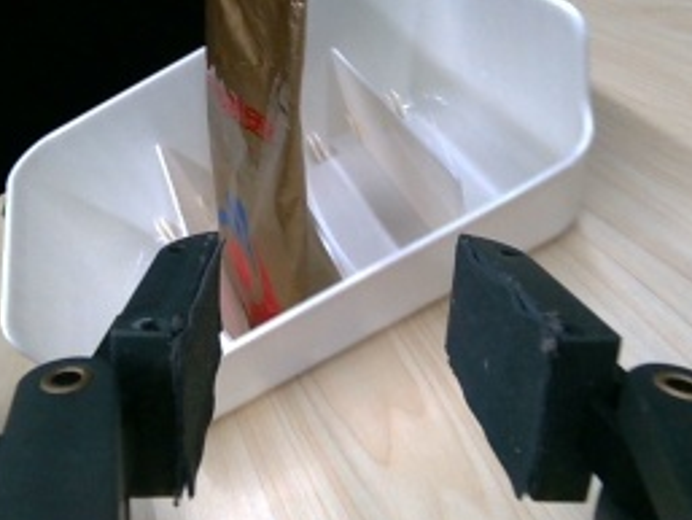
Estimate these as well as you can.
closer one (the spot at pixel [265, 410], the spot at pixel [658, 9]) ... spot at pixel [265, 410]
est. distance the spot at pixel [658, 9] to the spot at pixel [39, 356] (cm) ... 35.9
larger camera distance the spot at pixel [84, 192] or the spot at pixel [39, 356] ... spot at pixel [84, 192]
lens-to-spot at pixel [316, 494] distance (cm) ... 22.6
